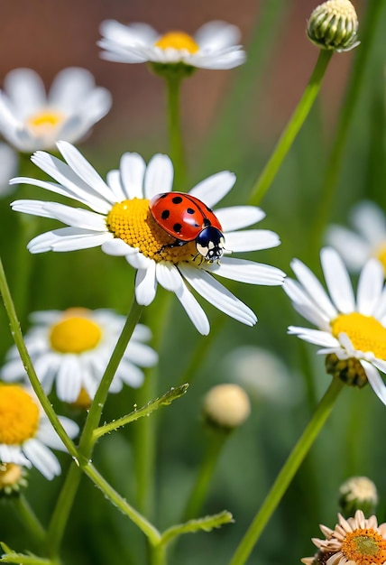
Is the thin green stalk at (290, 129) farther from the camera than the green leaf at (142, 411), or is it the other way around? The thin green stalk.
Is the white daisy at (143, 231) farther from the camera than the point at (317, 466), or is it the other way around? The point at (317, 466).
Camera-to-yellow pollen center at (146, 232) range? Roughly 13.6 cm.
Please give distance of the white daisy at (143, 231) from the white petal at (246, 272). Roughly 1.1 cm.
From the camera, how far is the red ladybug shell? Roughly 13.7 cm.
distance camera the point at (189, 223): Roughly 13.7 cm.
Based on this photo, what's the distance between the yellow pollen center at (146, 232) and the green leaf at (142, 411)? Roughly 1.9 cm.
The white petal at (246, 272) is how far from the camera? Roughly 13.7 cm.
